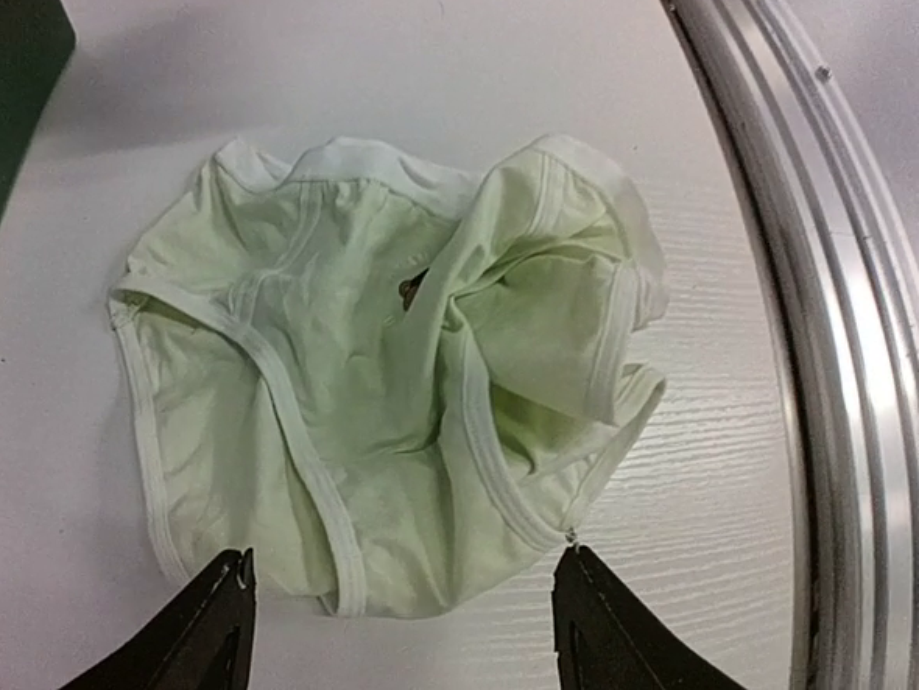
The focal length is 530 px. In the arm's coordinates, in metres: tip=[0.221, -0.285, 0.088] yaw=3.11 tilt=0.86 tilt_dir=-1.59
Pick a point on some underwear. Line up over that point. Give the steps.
Underwear: at (391, 394)
Spot straight below the gripper: (409, 562)
Gap right in the image ≈ -0.007 m
Gap up in the image ≈ 0.057 m
Image right, in the arm's axes = (cos(yaw), sin(yaw)) = (cos(3.11), sin(3.11)) = (-1.000, 0.032)
Image up, in the arm's axes = (-sin(yaw), cos(yaw)) = (-0.032, -1.000)
Move = gap right × image right + gap up × image up = -0.007 × (-1.000, 0.032) + 0.057 × (-0.032, -1.000) = (0.005, -0.057) m
Goal = tip + move = (0.221, -0.285) + (0.005, -0.057) = (0.226, -0.342) m
Distance to move = √(0.005² + (-0.057)²) = 0.057 m
Already lined up (within 0.02 m)? 0.057 ≥ 0.02, so no
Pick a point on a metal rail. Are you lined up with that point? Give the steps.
Metal rail: at (795, 176)
Spot straight below the gripper: (409, 562)
Gap right in the image ≈ 0.201 m
Gap up in the image ≈ 0.160 m
Image right, in the arm's axes = (cos(yaw), sin(yaw)) = (cos(3.11), sin(3.11)) = (-1.000, 0.032)
Image up, in the arm's axes = (-sin(yaw), cos(yaw)) = (-0.032, -1.000)
Move = gap right × image right + gap up × image up = 0.201 × (-1.000, 0.032) + 0.160 × (-0.032, -1.000) = (-0.206, -0.154) m
Goal = tip + move = (0.221, -0.285) + (-0.206, -0.154) = (0.015, -0.439) m
Distance to move = √((-0.206)² + (-0.154)²) = 0.257 m
Lined up (within 0.02 m)? 0.257 ≥ 0.02, so no
